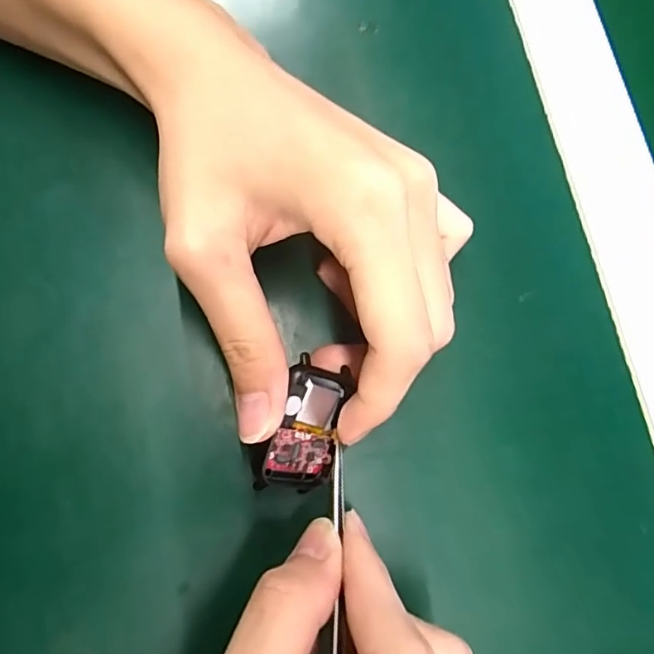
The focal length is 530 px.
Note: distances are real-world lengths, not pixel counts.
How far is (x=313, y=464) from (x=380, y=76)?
18.1 centimetres

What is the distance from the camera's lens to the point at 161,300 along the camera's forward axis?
21.0 cm

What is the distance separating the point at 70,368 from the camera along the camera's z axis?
199 mm

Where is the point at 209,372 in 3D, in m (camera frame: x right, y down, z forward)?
(-0.047, 0.018, 0.208)

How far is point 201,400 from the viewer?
206mm

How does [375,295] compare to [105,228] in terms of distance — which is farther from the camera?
[105,228]

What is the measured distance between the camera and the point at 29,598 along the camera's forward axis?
18.7 centimetres

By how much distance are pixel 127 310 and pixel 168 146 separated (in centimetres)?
7.0

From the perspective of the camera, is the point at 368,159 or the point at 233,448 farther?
the point at 233,448

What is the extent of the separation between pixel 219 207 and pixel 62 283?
0.294 ft

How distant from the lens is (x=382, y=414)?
183 millimetres

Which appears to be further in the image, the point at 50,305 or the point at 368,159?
the point at 50,305

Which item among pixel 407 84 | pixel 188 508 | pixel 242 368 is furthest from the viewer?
pixel 407 84

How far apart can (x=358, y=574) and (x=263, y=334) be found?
7.9 centimetres

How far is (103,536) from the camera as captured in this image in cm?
19.4

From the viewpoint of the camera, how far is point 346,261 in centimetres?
16.1

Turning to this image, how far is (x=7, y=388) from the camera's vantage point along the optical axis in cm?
19.2

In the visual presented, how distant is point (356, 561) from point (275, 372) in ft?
0.210

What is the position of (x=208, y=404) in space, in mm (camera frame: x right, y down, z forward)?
(-47, 30, 206)

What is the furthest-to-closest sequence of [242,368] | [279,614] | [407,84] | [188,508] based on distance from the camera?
[407,84] > [188,508] > [242,368] > [279,614]

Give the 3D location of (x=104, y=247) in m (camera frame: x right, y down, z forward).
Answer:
(-0.093, -0.034, 0.213)

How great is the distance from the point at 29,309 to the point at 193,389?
7.4 centimetres

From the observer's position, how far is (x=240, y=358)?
0.567ft
